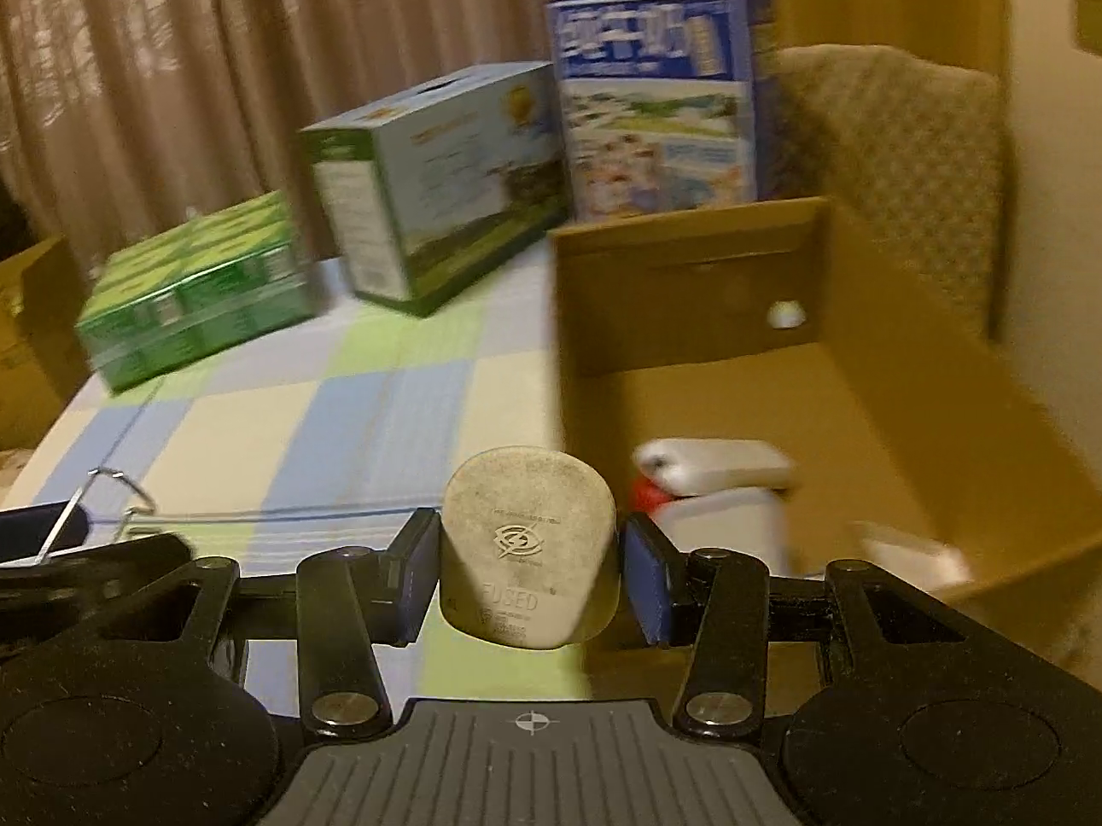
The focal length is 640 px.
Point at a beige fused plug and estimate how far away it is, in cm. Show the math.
Pixel: (530, 519)
Edge pixels: (529, 446), (529, 648)
Size in pixels = 648 − 446 = 202 px
Physical size ≈ 4.4 cm
Depth = focal length × physical size / size in pixels = 640 × 4.4 / 202 = 13.9 cm
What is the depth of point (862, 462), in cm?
38.4
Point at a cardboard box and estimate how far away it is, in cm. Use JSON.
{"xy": [445, 176], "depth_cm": 61.1}
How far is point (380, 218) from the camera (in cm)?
59.0
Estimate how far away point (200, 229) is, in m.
0.737
